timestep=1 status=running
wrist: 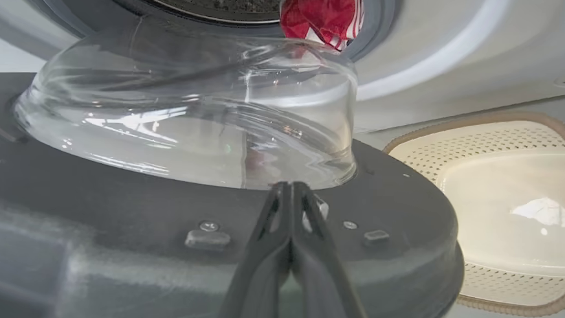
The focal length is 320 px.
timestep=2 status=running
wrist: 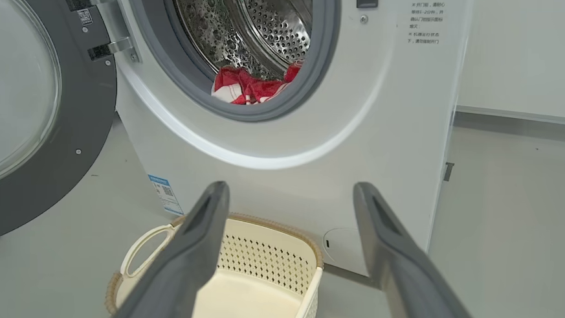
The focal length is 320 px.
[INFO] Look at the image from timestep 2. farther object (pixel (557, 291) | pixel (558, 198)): pixel (558, 198)
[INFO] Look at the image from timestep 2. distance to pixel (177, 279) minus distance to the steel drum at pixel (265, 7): -0.621 m
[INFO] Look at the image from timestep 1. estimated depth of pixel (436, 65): 0.291 m
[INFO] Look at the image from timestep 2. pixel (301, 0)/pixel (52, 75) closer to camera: pixel (52, 75)
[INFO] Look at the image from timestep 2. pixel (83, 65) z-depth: 0.463 m
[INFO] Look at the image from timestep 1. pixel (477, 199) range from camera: 0.467 m
